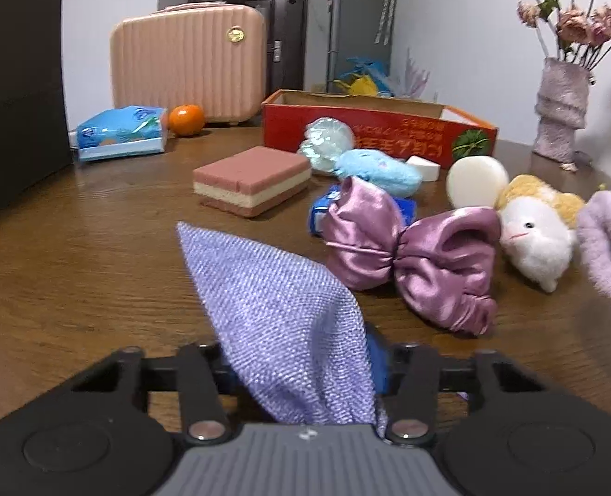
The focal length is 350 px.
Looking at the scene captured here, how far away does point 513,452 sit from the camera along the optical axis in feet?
0.152

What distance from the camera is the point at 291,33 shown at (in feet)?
13.563

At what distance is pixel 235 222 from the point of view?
287mm

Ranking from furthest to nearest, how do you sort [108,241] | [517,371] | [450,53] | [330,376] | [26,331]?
[450,53] → [108,241] → [26,331] → [330,376] → [517,371]

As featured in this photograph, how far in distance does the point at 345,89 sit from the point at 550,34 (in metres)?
2.132

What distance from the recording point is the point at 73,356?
5.86 inches

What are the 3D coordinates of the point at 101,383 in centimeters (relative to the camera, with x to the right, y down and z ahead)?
(-5.6, 3.7, 7.8)

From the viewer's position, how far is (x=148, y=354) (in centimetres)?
15.9

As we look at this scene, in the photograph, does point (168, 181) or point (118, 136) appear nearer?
point (168, 181)

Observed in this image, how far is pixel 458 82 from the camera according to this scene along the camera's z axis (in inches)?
61.05

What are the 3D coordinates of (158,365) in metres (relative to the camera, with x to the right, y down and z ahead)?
(-0.044, 0.035, 0.094)

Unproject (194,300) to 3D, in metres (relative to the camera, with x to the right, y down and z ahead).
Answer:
(-0.067, 0.032, 0.199)

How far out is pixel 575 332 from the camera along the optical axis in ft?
0.577

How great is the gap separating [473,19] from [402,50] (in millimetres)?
1243

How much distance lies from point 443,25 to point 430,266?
2092 mm

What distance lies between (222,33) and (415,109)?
1.290 feet

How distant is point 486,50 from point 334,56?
186.2cm

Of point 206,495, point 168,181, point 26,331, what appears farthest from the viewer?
point 168,181

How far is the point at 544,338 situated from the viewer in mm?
174

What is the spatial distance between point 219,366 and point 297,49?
16.466 ft

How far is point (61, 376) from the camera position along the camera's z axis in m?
0.136

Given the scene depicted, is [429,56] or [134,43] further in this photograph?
[429,56]

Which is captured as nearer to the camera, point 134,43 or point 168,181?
point 168,181
